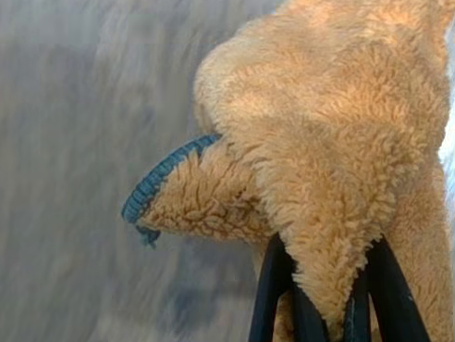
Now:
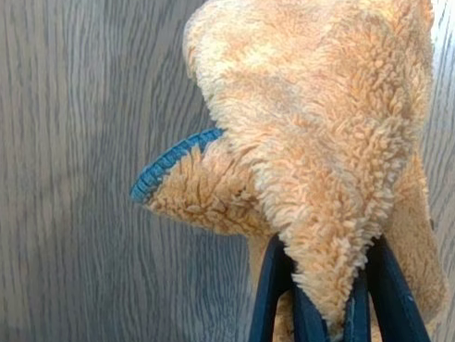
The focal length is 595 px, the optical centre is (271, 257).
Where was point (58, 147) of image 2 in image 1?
out of view
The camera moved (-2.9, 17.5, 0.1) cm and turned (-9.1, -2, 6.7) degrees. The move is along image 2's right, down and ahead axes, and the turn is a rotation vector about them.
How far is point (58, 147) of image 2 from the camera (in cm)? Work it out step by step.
Match in image 1: out of view, so can't triangulate
Estimated depth ≈ 43.6 cm
